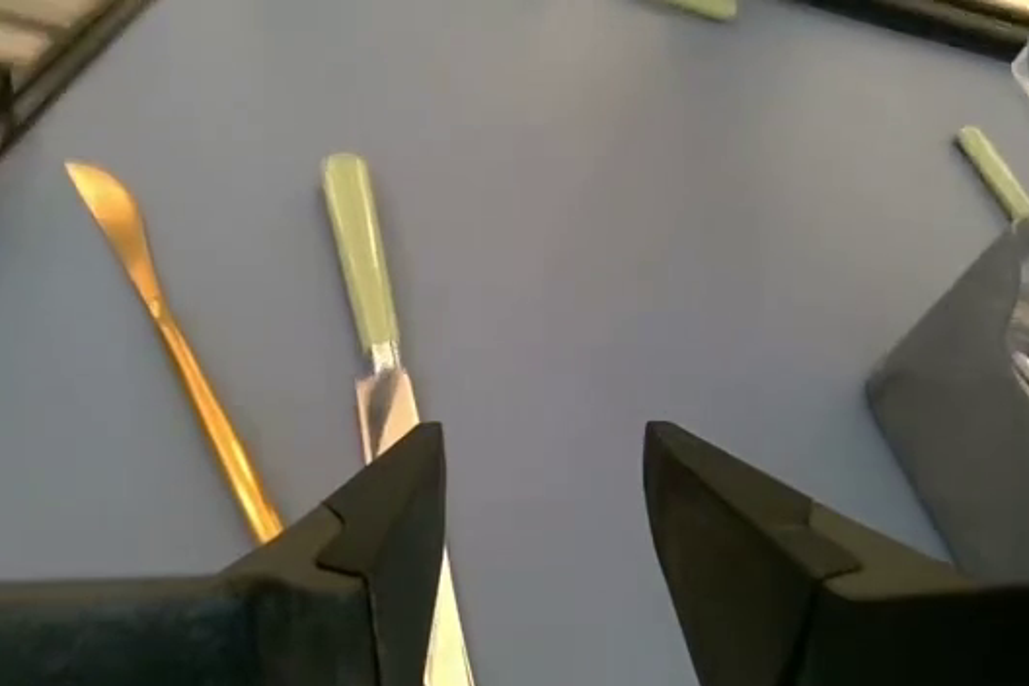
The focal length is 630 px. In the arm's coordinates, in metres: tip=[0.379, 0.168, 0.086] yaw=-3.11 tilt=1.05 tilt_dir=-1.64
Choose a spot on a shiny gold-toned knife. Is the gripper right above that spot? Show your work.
Shiny gold-toned knife: pixel (106, 197)
Where the gripper would land: (461, 612)
Gap right in the picture ≈ -0.145 m
Gap up in the picture ≈ 0.144 m
Picture right, in the arm's axes = (cos(yaw), sin(yaw)) = (cos(-3.11), sin(-3.11)) = (-1.000, -0.032)
Picture up, in the arm's axes = (-sin(yaw), cos(yaw)) = (0.032, -1.000)
Move = gap right × picture right + gap up × picture up = -0.145 × (-1.000, -0.032) + 0.144 × (0.032, -1.000) = (0.150, -0.139) m
Target = tip + move = (0.379, 0.168) + (0.150, -0.139) = (0.529, 0.029) m
Length of the move = √(0.150² + (-0.139)²) = 0.205 m
Lined up (within 0.02 m)? 0.205 ≥ 0.02, so no
